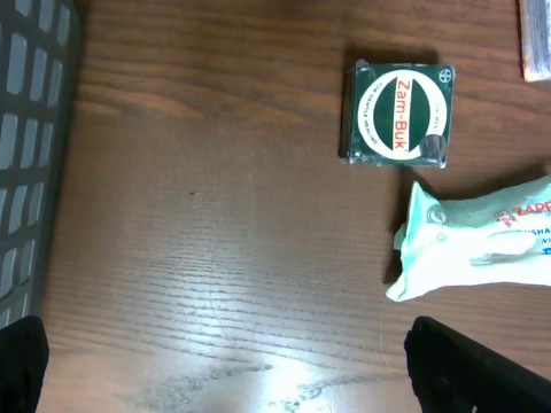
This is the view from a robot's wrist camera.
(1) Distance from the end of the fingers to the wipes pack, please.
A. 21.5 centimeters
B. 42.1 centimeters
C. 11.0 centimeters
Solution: A.
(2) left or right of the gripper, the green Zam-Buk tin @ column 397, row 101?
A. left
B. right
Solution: B.
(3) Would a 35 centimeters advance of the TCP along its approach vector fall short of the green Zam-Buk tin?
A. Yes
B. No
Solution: B.
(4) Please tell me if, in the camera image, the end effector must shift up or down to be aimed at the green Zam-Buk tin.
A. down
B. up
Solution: B.
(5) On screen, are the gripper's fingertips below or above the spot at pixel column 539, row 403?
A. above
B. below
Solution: A.
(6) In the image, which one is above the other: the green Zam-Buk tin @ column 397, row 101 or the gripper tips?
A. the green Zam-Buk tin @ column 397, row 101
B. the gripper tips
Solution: A.
